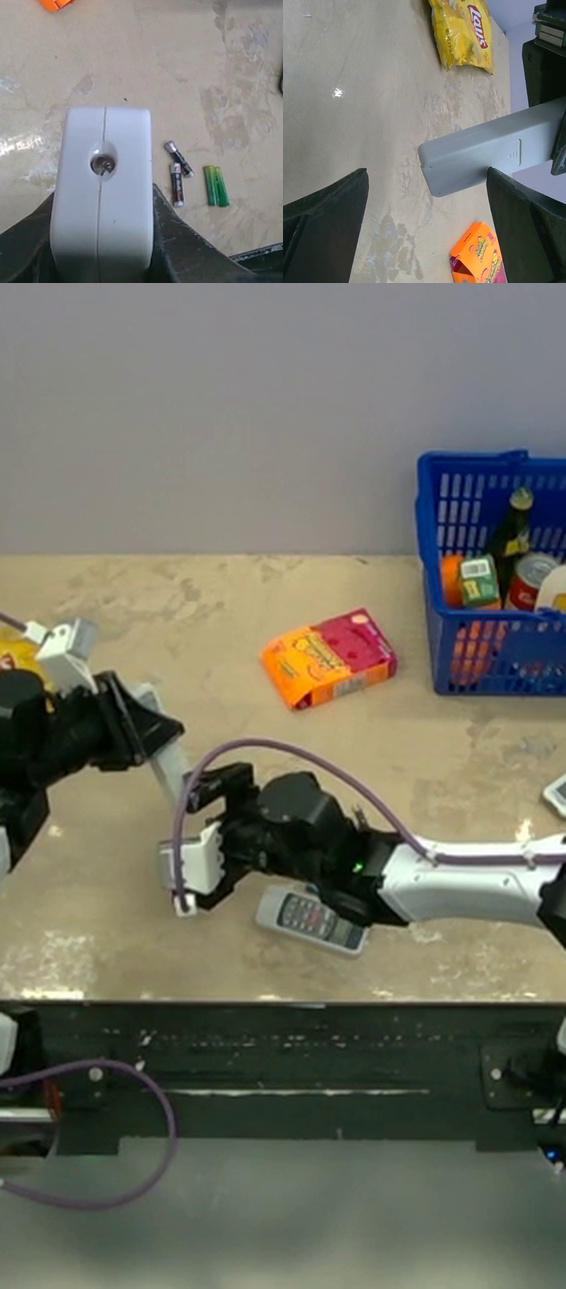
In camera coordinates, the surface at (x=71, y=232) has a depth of 0.08 m.
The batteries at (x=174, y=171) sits 0.42 m from the camera.
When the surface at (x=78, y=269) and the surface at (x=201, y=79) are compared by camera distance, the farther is the surface at (x=201, y=79).
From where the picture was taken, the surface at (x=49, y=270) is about 0.08 m away.
